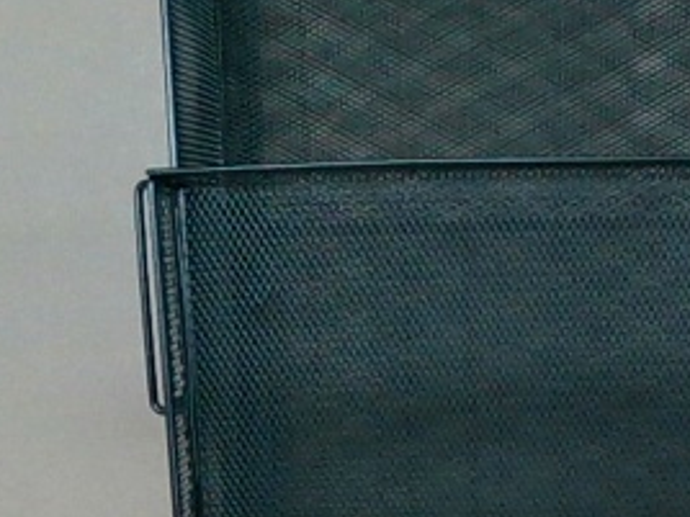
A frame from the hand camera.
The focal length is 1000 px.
- How far is point (34, 52) from where the picture was taken?
- approximately 0.542 m
- In this picture, how far from the camera is point (83, 484)?
- approximately 0.546 m
- So how far is point (418, 412) from point (536, 258)?
- approximately 0.101 m
- depth check: point (204, 273) vs point (518, 356), which is farther
- point (518, 356)
- What distance separates point (387, 230) from point (34, 52)?
- approximately 0.199 m
